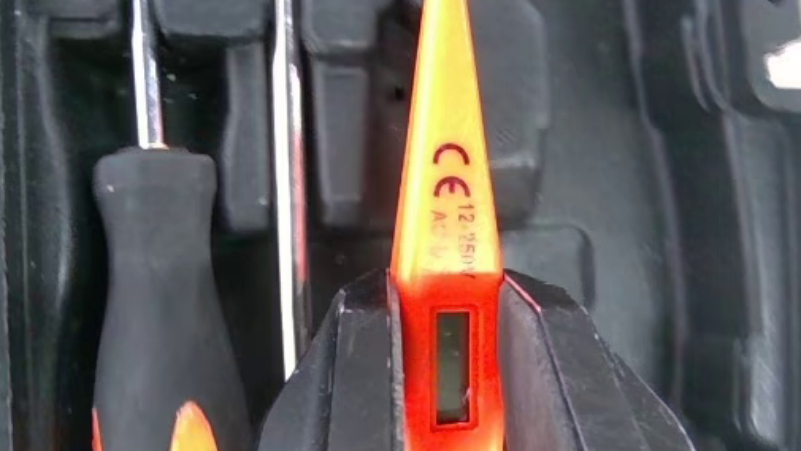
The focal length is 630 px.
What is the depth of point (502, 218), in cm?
10.9
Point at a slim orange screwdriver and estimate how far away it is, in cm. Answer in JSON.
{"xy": [443, 272], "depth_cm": 9.0}
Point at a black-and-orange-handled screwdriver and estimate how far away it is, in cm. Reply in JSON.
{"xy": [165, 400], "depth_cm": 9.1}
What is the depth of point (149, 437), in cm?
8.9
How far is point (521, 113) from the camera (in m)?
0.106
